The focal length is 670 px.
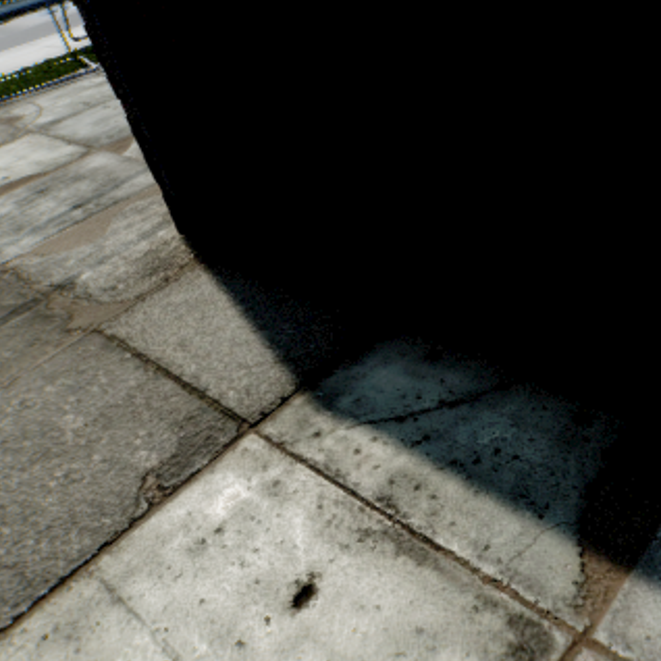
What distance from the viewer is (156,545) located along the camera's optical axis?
3428mm

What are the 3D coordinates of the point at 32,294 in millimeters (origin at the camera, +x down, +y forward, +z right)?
(-315, 6020, -2442)

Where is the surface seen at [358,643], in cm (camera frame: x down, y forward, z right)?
(125, 271, 13)

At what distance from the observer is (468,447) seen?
3.33 metres

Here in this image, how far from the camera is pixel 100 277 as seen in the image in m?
5.95

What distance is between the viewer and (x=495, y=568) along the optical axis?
2.77m

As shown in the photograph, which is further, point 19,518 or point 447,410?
point 19,518

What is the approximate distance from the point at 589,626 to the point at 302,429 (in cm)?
184

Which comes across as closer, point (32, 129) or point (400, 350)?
point (400, 350)

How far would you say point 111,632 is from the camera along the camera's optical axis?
10.2 ft

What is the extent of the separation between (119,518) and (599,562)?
94.2 inches

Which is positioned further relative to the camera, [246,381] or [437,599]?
[246,381]

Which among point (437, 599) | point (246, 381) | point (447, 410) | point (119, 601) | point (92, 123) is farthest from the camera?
point (92, 123)

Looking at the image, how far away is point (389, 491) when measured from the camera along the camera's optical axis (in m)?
3.26

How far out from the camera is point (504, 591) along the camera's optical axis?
8.80 ft

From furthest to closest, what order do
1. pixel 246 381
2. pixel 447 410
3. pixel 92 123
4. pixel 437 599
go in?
pixel 92 123 → pixel 246 381 → pixel 447 410 → pixel 437 599

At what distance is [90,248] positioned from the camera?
21.3 feet

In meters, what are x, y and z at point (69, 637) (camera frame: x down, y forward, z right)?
(1.34, 3.16, -1.11)

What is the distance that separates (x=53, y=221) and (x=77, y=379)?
3.06 m

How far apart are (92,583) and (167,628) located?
21.0 inches

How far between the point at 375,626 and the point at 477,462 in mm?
920

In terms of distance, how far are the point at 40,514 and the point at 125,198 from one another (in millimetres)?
4216

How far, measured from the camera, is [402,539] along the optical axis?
9.93 feet
